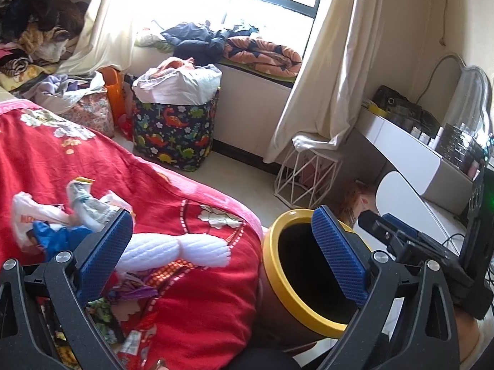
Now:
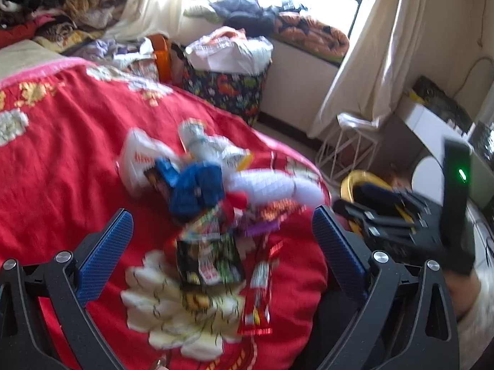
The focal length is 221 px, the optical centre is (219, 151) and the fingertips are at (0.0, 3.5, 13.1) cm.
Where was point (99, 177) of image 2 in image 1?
[2, 233]
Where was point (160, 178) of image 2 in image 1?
[38, 240]
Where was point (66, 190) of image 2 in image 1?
out of view
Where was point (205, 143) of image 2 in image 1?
[85, 203]
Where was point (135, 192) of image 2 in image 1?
[24, 250]
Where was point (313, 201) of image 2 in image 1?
[211, 259]
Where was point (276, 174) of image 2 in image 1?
[160, 235]
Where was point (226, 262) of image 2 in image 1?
[101, 324]
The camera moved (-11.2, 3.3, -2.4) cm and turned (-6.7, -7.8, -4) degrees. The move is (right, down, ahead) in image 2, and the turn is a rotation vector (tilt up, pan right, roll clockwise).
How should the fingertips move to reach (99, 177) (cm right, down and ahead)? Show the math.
Same point in image 1: (2, 233)
Lens distortion: too large to triangulate
Depth by eye ≈ 22.4 cm
Right of the camera ≈ -13.7 cm
Down from the camera ≈ 2.9 cm
Offset = (right, down, depth) − fingertips = (-13.7, 2.9, 22.4) − (0.0, 3.5, 13.1) = (-13.7, -0.6, 9.3) cm
Between the fingers? no
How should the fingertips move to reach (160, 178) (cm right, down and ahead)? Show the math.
Same point in image 1: (38, 240)
Lens distortion: too large to triangulate
Depth by eye ≈ 21.3 cm
Right of the camera = (x − centre x) × depth / focal length = (160 − 219) × 21.3 / 221 = -5.7 cm
Down from the camera = (y − centre y) × depth / focal length = (178 − 151) × 21.3 / 221 = 2.6 cm
Offset = (right, down, depth) − fingertips = (-5.7, 2.6, 21.3) − (0.0, 3.5, 13.1) = (-5.7, -0.9, 8.2) cm
Between the fingers? no
